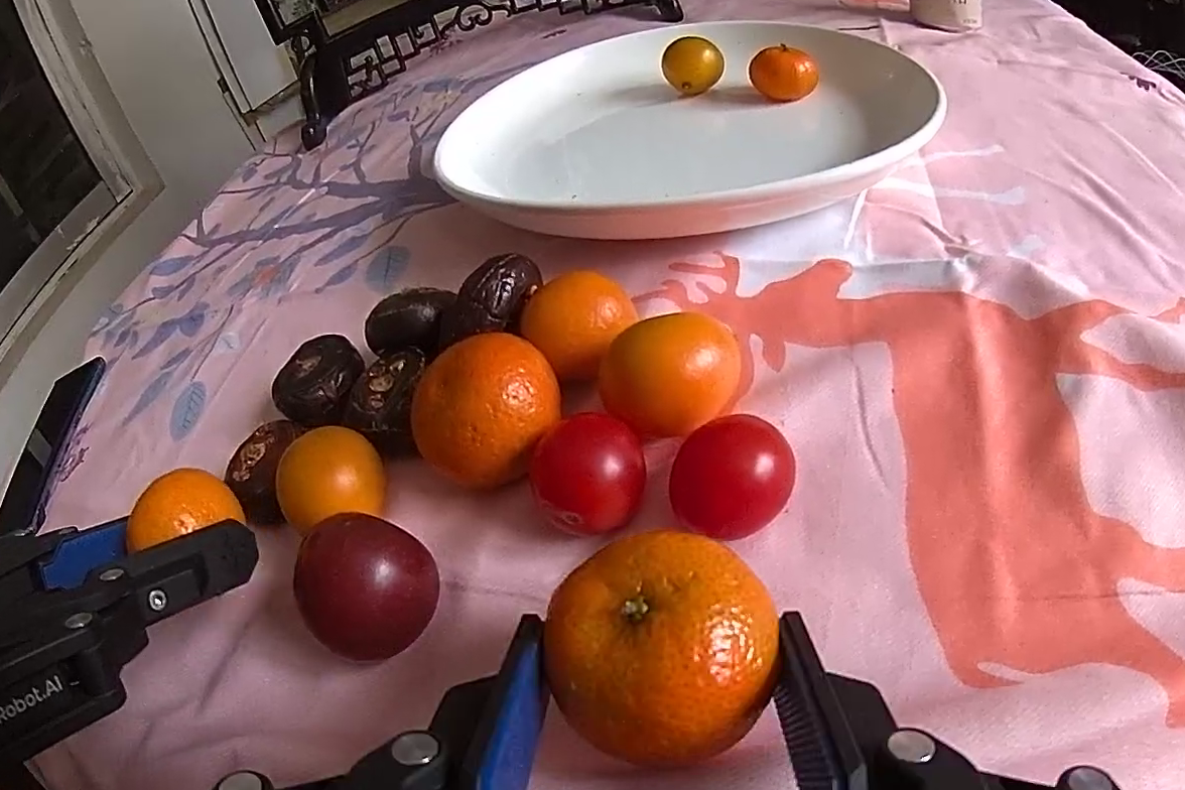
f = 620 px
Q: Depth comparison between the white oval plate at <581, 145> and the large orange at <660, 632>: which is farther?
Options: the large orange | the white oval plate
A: the white oval plate
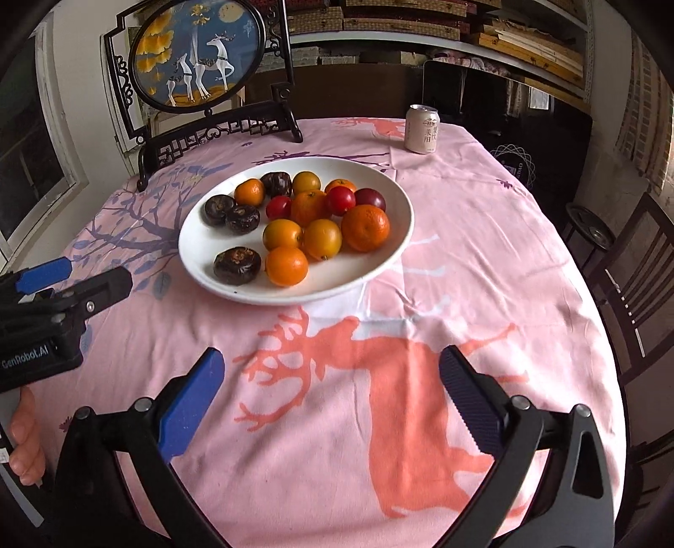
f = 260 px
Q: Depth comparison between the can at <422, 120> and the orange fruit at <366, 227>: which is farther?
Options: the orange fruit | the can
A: the can
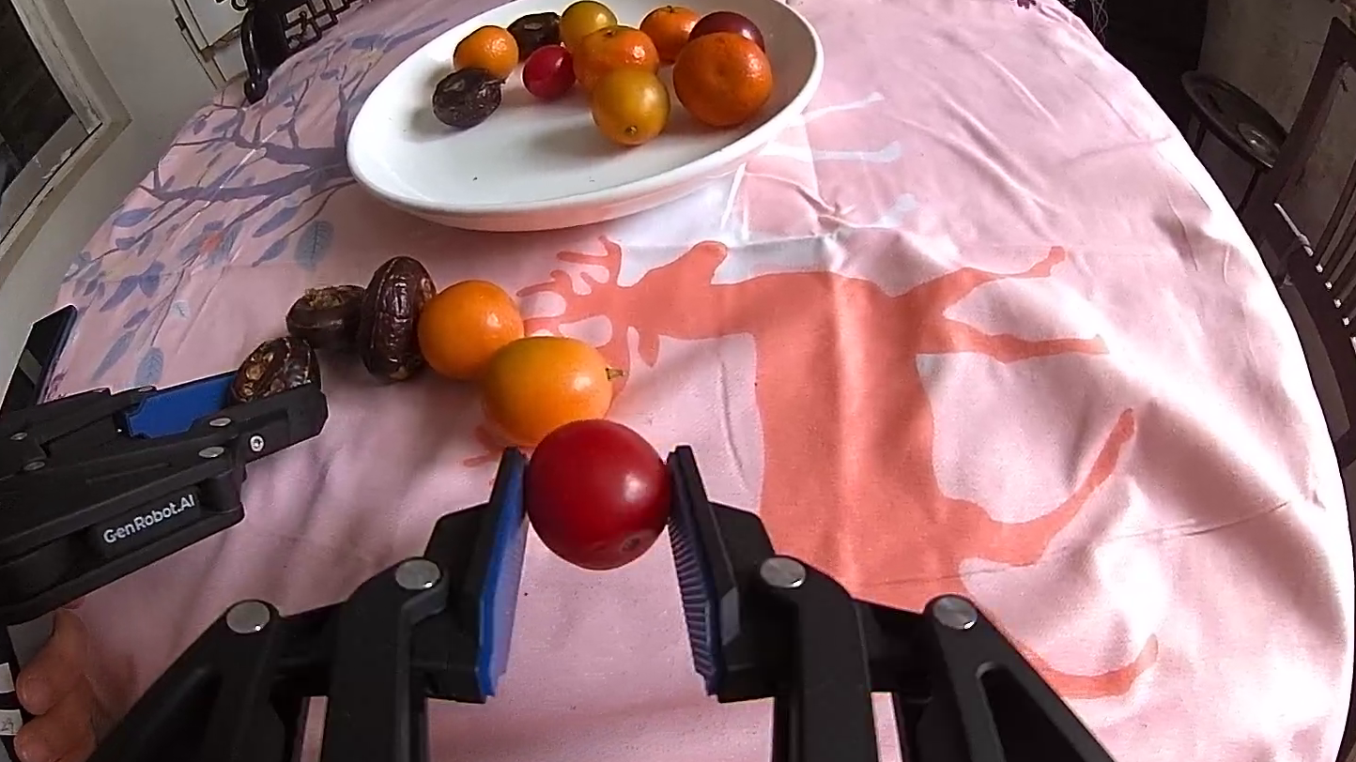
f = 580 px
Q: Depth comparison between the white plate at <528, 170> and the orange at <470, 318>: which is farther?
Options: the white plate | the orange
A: the white plate
